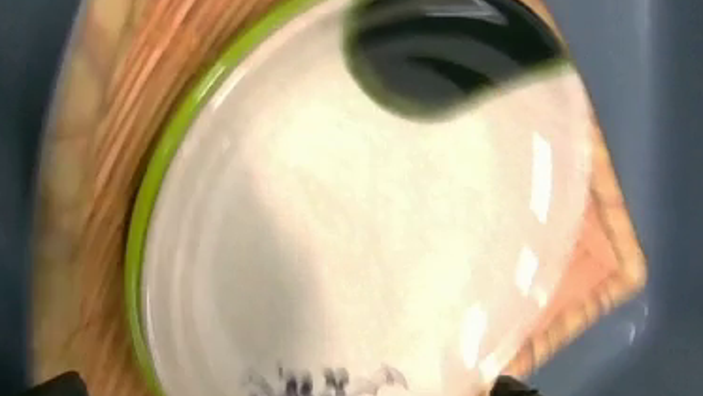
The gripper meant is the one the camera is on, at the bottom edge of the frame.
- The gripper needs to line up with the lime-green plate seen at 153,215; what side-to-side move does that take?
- left by 0.030 metres
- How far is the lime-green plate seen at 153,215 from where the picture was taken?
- 0.164 metres
